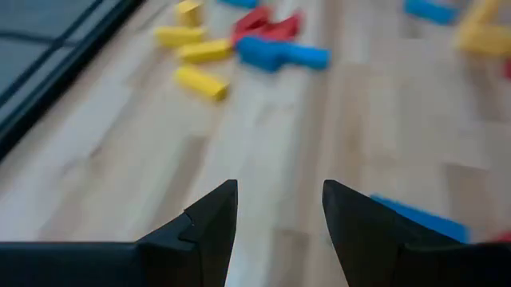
Question: Suppose the picture were reflected as in a mirror. Where would the gripper sit relative to the yellow block @ 190,76, left or right?
Answer: left

Question: If a flash went off at the camera, which object would its light reach first, the blue block @ 448,227 or the yellow block @ 190,76?
Answer: the blue block

Question: If the image were flipped left-to-right, on which side of the yellow block @ 190,76 would the blue block @ 448,227 be, right or left?
Answer: left

